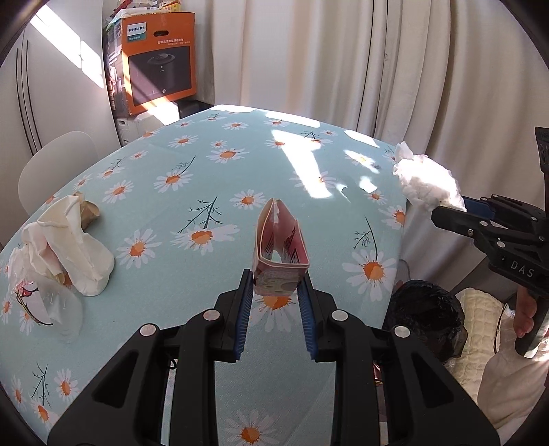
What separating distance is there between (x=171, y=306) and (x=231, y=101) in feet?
3.652

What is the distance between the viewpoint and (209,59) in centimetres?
87.4

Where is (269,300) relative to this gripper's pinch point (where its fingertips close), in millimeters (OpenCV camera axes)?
(-3, 28, 36)

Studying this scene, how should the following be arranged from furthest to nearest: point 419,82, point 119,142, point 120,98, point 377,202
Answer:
point 119,142, point 120,98, point 419,82, point 377,202

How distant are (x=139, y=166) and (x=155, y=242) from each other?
21.1 centimetres

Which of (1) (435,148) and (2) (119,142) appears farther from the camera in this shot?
(2) (119,142)

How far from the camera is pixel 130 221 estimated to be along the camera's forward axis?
223 mm

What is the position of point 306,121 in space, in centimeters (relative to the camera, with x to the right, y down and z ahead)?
(8.3, -26.2, 49.6)

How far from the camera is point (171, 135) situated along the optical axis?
1.405ft

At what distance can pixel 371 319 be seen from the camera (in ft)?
0.497

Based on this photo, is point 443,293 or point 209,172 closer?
point 209,172

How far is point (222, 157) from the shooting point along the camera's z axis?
1.108ft

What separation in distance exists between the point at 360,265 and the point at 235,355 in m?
0.162

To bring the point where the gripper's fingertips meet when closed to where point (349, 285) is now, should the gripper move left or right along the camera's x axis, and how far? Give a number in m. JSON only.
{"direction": "right", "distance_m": 0.068}

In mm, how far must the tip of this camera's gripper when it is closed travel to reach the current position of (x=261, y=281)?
23

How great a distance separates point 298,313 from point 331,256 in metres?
0.068

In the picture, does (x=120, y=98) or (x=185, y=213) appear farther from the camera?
(x=120, y=98)

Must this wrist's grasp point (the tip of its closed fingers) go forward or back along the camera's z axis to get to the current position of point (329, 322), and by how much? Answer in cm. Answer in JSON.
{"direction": "back", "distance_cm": 5.4}

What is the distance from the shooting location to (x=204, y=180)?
287mm

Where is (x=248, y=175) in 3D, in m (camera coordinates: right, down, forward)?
(-0.037, -0.069, 0.298)

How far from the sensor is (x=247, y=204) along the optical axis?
0.252 m

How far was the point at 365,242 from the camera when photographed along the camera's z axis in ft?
0.700

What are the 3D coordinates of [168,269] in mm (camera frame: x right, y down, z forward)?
(-100, 44, 181)

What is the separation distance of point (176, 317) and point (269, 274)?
105 millimetres

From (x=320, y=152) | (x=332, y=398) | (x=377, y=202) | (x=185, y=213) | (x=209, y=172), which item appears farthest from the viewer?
(x=320, y=152)

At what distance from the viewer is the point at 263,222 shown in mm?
108

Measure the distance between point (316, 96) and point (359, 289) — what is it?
0.799m
